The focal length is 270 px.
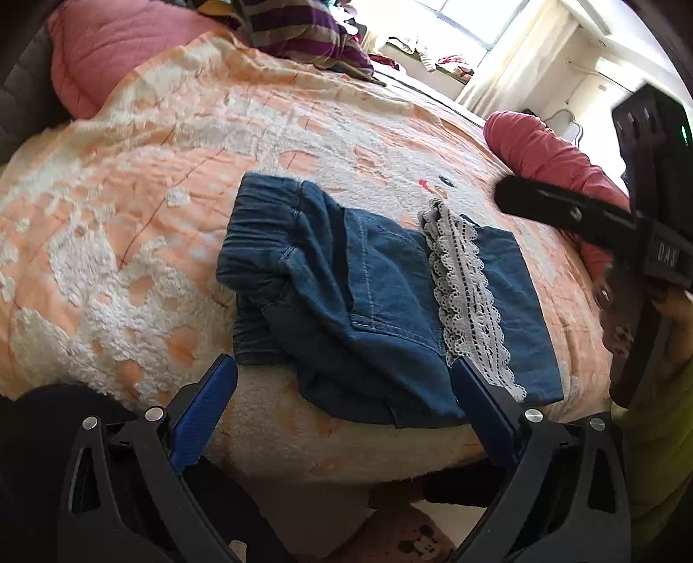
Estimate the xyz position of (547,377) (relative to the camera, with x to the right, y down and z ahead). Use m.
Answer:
(0.215, 0.098, 0.208)

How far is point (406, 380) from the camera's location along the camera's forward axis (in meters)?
0.134

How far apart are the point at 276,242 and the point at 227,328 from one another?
0.193 feet

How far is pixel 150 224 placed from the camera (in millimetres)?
151

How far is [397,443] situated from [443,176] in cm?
42.9

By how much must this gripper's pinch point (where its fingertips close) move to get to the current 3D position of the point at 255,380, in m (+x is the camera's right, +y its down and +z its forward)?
(-0.048, 0.017, 0.003)

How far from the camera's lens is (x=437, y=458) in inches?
6.76

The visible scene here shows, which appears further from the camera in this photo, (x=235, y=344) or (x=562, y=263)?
(x=562, y=263)

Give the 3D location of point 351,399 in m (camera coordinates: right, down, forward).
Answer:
(0.004, 0.061, 0.134)

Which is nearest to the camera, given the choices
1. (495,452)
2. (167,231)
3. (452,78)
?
(495,452)

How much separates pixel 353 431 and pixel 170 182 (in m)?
0.236

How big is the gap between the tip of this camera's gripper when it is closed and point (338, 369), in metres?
0.008

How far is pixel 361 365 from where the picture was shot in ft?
0.420

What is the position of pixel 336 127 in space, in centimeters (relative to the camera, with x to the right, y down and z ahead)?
(-1.3, -25.8, 37.9)

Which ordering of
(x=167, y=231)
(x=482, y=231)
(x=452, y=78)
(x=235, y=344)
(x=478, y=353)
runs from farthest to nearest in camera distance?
(x=452, y=78) > (x=482, y=231) > (x=478, y=353) > (x=167, y=231) > (x=235, y=344)

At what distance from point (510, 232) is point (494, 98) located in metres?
3.108

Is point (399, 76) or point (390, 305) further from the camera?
point (399, 76)

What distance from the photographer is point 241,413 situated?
125 millimetres

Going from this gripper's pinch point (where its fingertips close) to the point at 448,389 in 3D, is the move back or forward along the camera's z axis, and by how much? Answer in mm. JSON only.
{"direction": "forward", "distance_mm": 34}

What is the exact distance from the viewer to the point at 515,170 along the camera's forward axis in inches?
30.58

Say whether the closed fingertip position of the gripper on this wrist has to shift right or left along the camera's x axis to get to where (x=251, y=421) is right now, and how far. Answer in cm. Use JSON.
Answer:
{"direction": "left", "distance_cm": 5.0}

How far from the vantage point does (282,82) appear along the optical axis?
417mm

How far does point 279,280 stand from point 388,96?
0.685 meters

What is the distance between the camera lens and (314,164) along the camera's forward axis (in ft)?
0.941

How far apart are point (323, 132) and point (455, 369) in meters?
0.367

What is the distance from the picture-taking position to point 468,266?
0.225 metres

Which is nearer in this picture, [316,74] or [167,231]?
[167,231]
